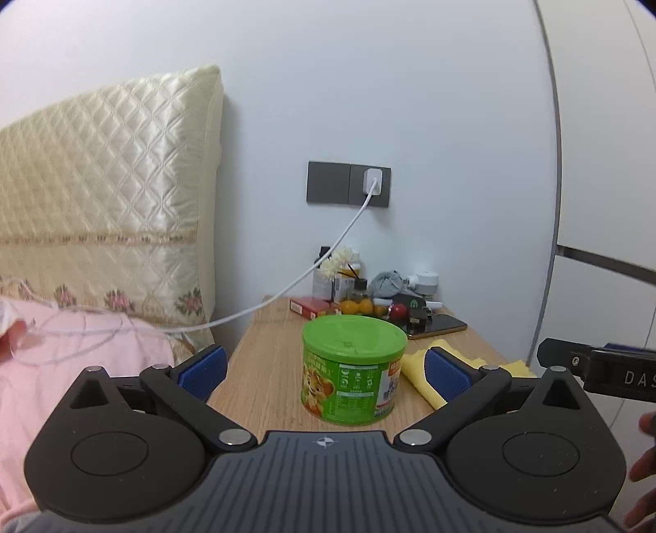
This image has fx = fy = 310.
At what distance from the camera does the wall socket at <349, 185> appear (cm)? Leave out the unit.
59.5
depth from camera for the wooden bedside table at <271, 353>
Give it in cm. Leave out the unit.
39.1
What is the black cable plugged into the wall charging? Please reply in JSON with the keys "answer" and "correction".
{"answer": null, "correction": "The cable plugged into the wall is white, not black, and it isn't clear what it is charging."}
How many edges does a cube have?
A cube has 12 edges.
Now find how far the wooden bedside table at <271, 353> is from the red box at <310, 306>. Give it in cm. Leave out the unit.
15.0
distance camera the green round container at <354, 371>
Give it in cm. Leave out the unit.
24.0
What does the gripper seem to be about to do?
It seems to be reaching, with its jaws open, to grasp the green tub on the bedside table.
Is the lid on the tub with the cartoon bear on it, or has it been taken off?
The lid is on, so the tub is closed.
